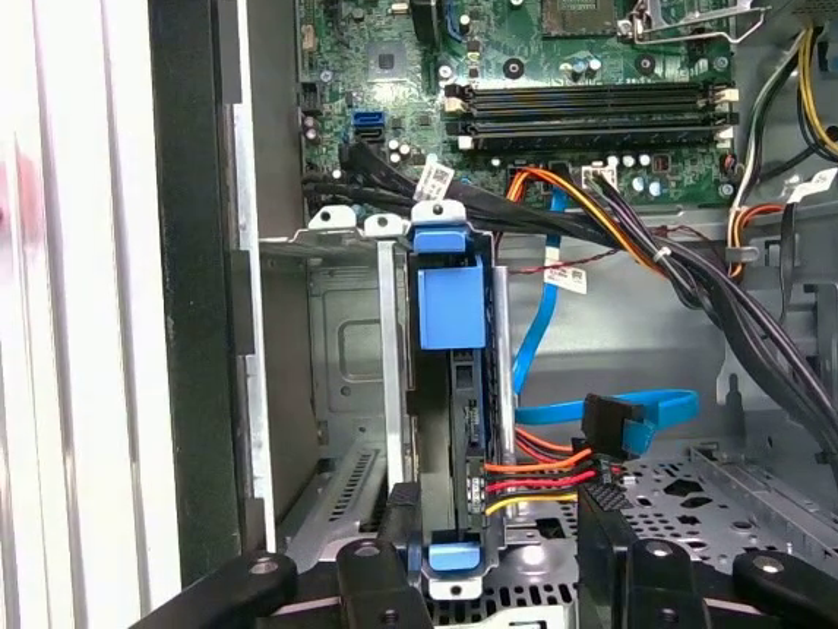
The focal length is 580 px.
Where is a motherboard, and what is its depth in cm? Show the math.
Position in the image: (470, 50)
Edge pixels: (300, 66), (731, 66)
Span in pixels = 731 - 300 = 431 px
True span ~ 24.4 cm
Depth = focal length * true span / span in pixels = 580 * 24.4 / 431 = 32.8 cm
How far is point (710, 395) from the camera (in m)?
0.35
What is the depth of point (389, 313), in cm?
19.0
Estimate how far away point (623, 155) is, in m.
0.32
